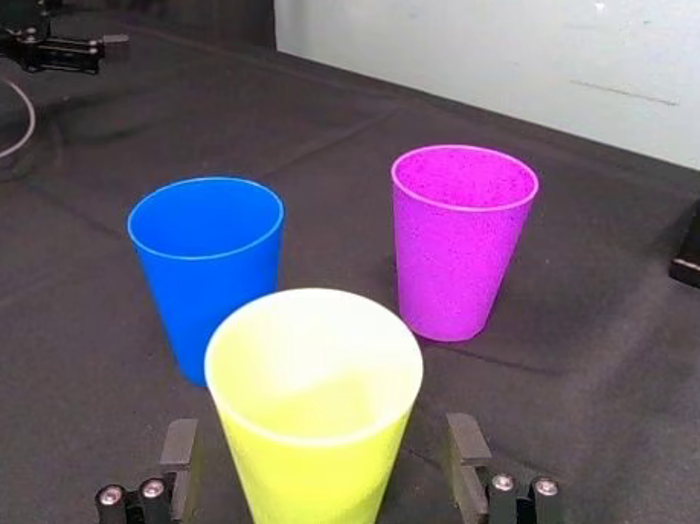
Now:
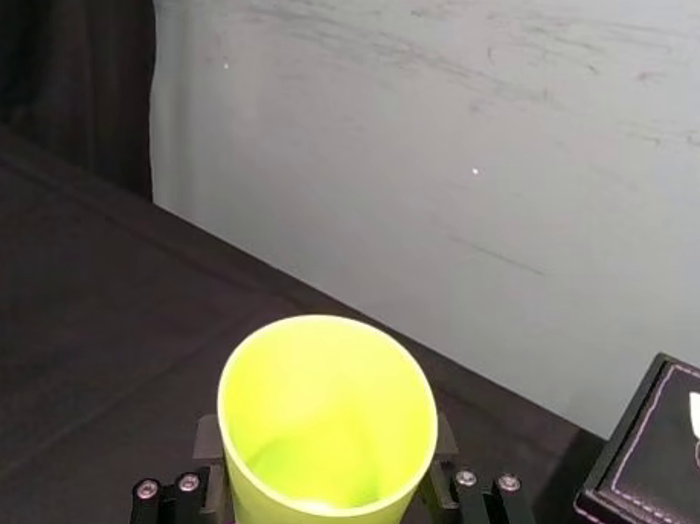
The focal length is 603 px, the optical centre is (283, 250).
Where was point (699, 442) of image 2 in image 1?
out of view
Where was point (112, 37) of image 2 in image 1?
out of view
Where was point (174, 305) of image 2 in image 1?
[324, 110]
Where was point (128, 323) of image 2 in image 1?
[287, 122]
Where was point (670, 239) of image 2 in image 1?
out of view
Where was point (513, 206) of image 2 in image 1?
[640, 36]
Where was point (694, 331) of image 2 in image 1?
out of view
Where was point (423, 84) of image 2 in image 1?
out of view
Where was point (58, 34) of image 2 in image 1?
out of view
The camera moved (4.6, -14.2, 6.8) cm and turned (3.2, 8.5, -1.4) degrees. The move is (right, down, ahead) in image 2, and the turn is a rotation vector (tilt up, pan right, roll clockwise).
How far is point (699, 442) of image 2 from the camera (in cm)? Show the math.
Match in image 1: out of view, so can't triangulate
Estimated depth ≈ 27.3 cm
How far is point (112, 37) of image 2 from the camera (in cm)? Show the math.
Match in image 1: out of view, so can't triangulate
Estimated depth ≈ 83.6 cm
